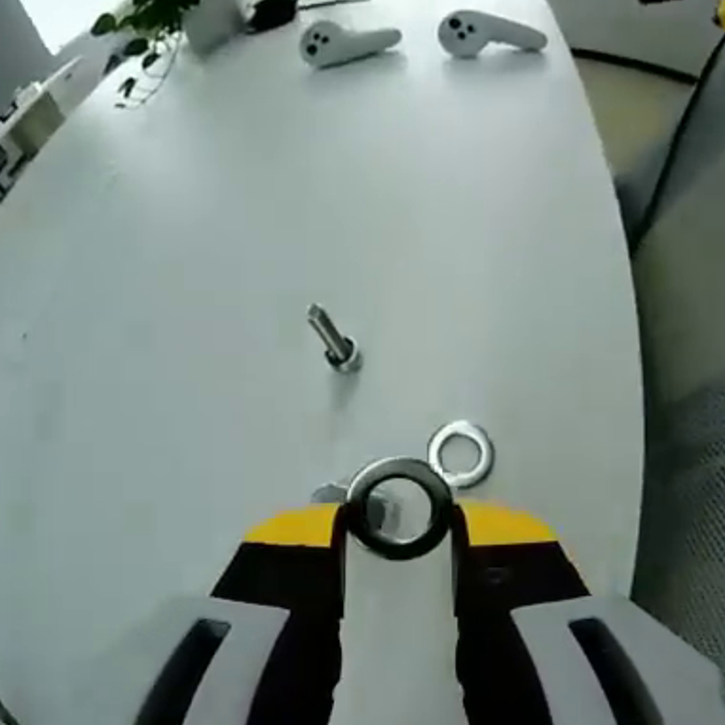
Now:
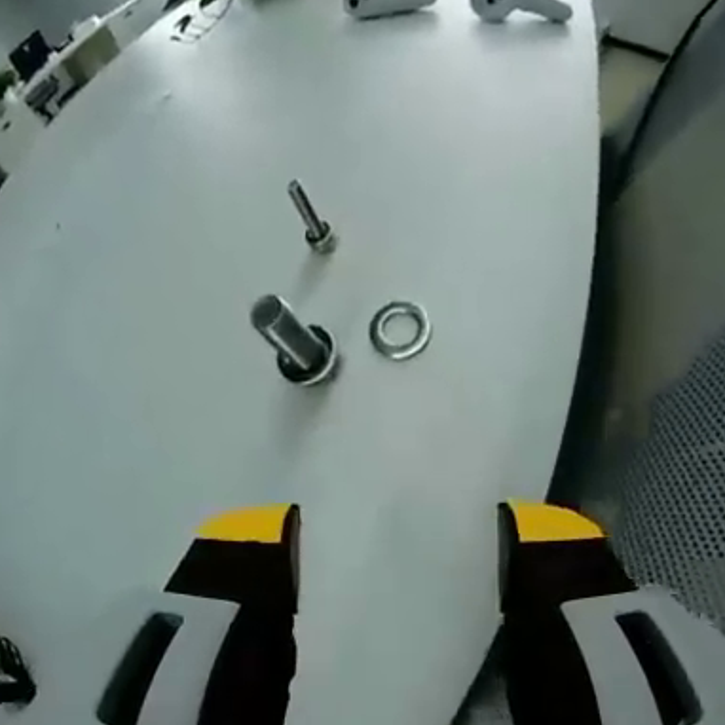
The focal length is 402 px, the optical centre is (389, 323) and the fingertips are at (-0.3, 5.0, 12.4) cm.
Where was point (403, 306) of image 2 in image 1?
[457, 429]
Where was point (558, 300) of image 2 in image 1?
[614, 387]
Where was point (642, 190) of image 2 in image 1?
[667, 232]
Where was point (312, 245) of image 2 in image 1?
[335, 366]
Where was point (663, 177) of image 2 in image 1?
[686, 217]
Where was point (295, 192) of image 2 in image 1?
[316, 320]
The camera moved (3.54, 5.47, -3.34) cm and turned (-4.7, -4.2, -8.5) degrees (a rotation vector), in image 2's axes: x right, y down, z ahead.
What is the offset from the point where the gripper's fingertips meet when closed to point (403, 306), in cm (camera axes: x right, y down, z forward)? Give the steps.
Match in image 1: (457, 429)
Lens distortion: small
Without the rotation = (457, 429) rotated by (4.7, 4.2, 8.5) degrees = (472, 407)
Disparity in y = 407 - 306 = 101 px
Pixels from centre = 407 - 323 = 84 px
Depth = (focal length * move down - pixels from centre * move ahead) / disparity = (402 * 5.47 - 84 * (-3.34)) / 101 = (2198.94 - (-280.56)) / 101 = 2479.5 / 101 = 24.5 cm
Right of the camera = (x - centre x) * depth / focal length = (403 - 389) * 24.5 / 402 = 0.9 cm
Down from the camera = (y - centre y) * depth / focal length = (306 - 323) * 24.5 / 402 = -1.0 cm
Offset = (right, down, depth) - fingertips = (0.9, -1.0, 24.5) - (-0.3, 5.0, 12.4) = (1.2, -6.0, 12.1) cm
Between the fingers? no
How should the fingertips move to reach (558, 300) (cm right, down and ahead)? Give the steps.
Match in image 1: (614, 387)
Lens distortion: too large to triangulate
Depth by eye: about 23.0 cm
Right of the camera: about 10.3 cm
Down from the camera: about -1.4 cm
Offset = (right, down, depth) - fingertips = (10.3, -1.4, 23.0) - (-0.3, 5.0, 12.4) = (10.6, -6.4, 10.6) cm
Between the fingers? no
